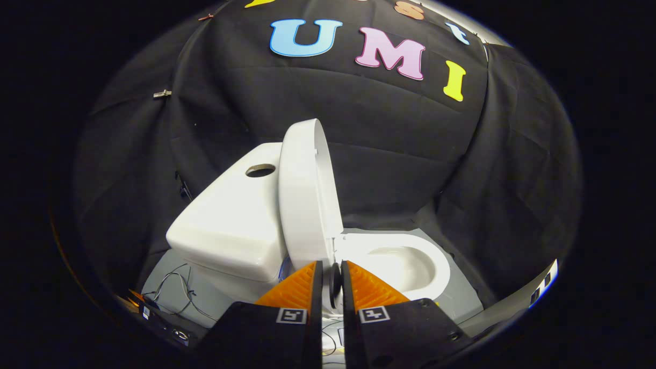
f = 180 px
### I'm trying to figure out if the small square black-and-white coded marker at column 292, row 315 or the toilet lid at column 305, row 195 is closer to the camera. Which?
The small square black-and-white coded marker, by the look of it.

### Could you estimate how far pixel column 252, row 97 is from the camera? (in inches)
Roughly 23.6 in from the viewpoint.

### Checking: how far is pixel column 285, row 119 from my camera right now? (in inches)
26.7 in, roughly.

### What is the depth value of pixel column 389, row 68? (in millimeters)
Roughly 582 mm from the viewpoint.

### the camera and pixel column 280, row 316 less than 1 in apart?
No

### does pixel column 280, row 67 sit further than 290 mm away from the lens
Yes

